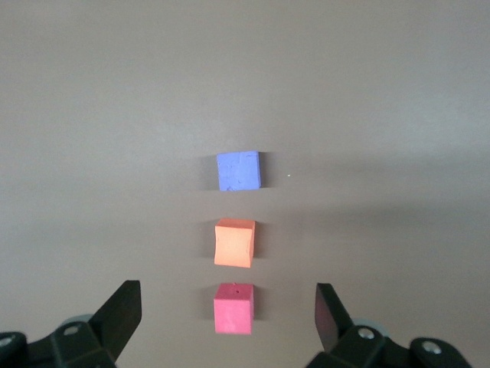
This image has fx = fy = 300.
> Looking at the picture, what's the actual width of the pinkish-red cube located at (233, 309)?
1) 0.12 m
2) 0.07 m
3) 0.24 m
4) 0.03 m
2) 0.07 m
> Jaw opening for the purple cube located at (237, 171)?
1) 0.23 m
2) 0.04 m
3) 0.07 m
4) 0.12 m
3) 0.07 m
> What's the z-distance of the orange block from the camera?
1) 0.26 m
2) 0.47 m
2) 0.47 m
